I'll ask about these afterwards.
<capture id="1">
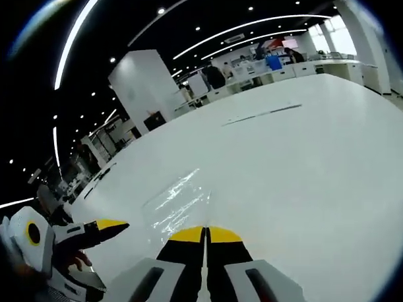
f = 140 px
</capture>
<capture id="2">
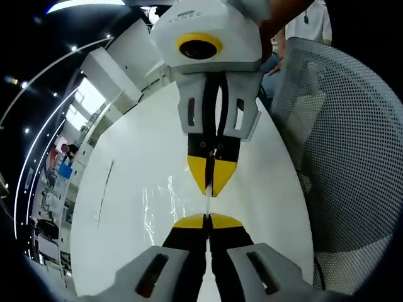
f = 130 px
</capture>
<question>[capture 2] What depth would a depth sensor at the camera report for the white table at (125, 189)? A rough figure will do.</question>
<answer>About 1 foot.</answer>
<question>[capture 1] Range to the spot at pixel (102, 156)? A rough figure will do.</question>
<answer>About 16 feet.</answer>
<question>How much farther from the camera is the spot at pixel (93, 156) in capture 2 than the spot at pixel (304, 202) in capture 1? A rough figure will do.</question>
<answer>2 feet.</answer>
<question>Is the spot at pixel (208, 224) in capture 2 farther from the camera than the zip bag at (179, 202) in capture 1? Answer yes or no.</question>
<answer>No.</answer>
